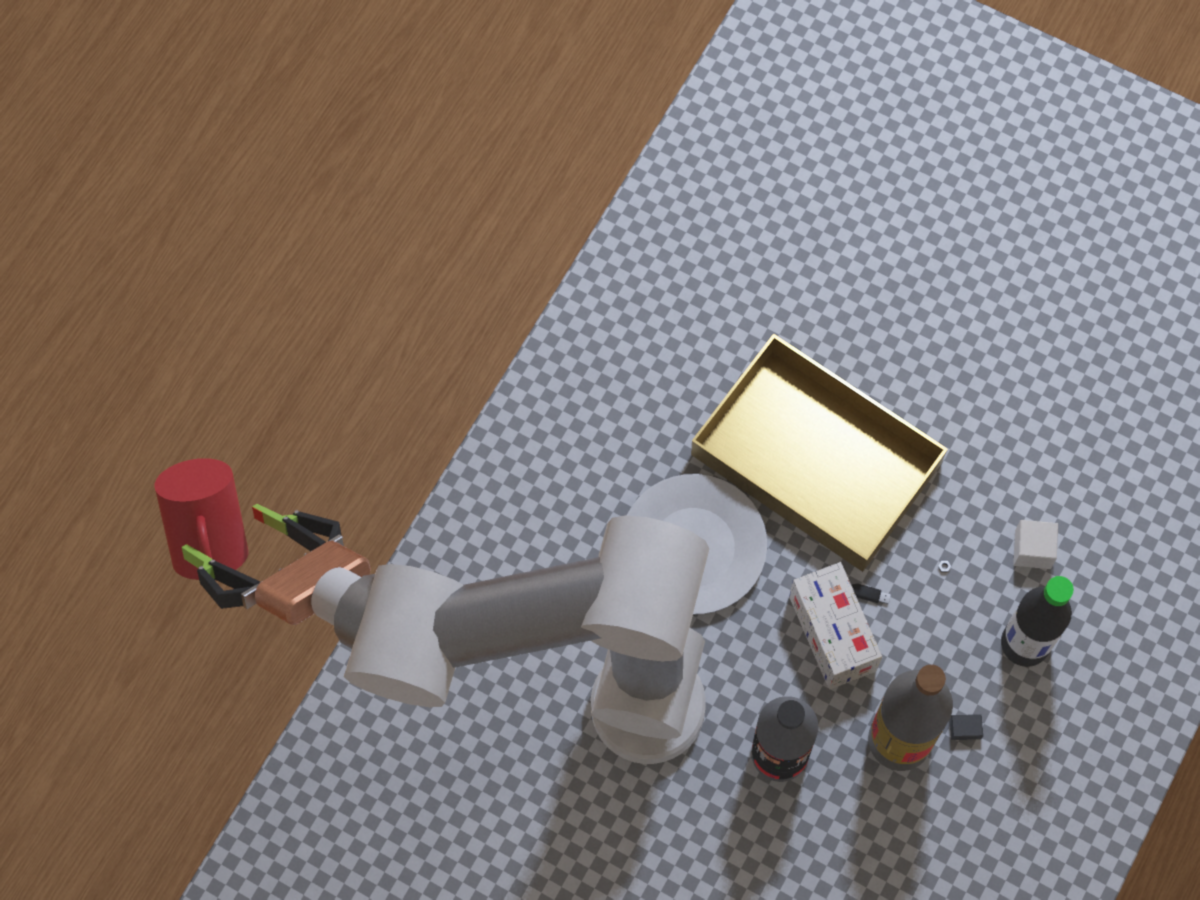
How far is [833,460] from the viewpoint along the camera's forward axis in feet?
8.92

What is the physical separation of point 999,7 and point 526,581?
2099 millimetres

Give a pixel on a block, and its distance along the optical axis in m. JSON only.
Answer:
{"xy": [966, 727], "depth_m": 2.585}

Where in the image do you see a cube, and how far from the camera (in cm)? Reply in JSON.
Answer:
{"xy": [1035, 544], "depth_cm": 263.2}

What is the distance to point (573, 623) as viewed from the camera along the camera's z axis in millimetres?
2117

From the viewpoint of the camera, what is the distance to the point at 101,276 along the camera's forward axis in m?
3.71

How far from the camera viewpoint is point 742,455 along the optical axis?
2722 mm

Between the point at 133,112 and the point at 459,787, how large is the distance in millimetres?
1705

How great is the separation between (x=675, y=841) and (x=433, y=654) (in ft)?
1.87

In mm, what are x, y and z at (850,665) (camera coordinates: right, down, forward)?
(293, 252, 2558)

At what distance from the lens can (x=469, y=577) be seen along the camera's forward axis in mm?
2678

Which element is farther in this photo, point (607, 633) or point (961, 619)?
point (961, 619)

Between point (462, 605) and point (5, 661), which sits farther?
point (5, 661)

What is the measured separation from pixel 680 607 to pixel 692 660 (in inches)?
14.05

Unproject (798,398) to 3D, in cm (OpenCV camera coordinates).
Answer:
(24.9, -6.5, 274.7)

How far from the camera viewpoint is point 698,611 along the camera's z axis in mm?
2638

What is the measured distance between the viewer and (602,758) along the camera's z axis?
2.60 m

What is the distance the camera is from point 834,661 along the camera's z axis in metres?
2.56

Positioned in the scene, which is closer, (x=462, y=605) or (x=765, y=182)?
(x=462, y=605)
